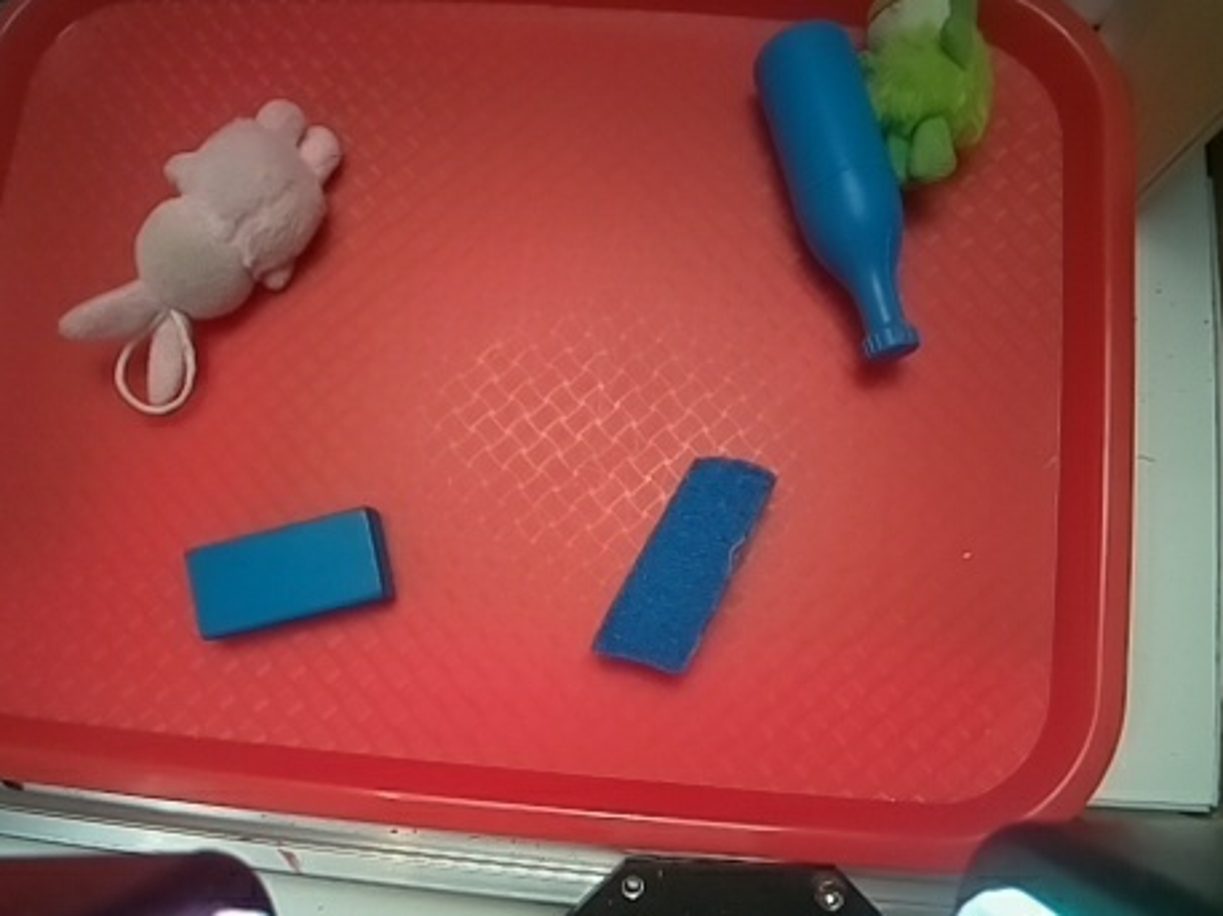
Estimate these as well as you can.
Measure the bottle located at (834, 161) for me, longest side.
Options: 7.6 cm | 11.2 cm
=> 11.2 cm
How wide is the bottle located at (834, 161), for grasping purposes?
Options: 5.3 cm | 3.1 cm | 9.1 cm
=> 3.1 cm
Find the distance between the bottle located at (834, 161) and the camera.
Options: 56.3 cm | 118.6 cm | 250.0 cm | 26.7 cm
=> 26.7 cm
